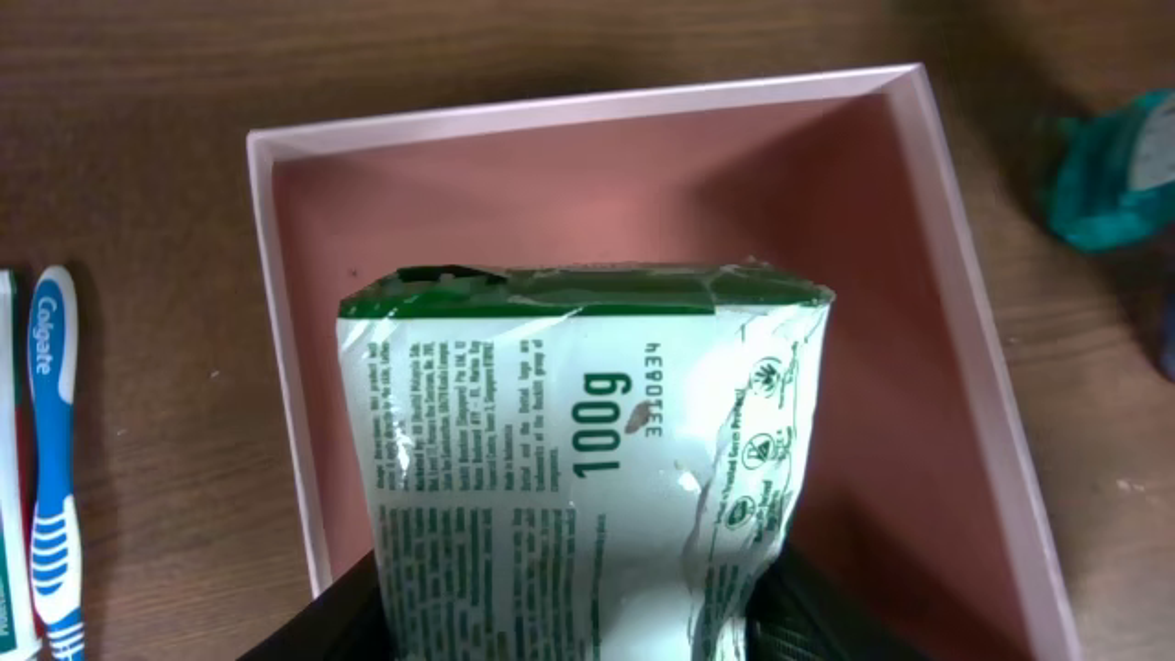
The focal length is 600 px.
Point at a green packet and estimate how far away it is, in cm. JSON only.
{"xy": [581, 401], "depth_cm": 6.3}
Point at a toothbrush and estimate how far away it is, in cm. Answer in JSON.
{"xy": [55, 566], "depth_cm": 19.0}
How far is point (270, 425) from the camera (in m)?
0.220
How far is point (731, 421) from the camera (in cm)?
6.5
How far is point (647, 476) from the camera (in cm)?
6.6
